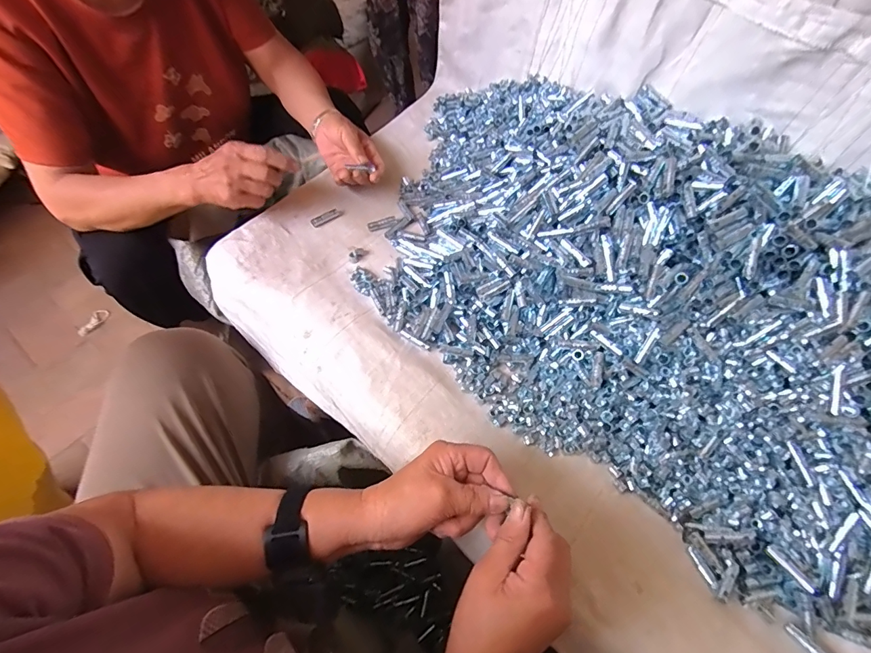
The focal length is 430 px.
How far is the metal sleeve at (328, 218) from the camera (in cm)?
62.0
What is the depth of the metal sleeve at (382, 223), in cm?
61.0
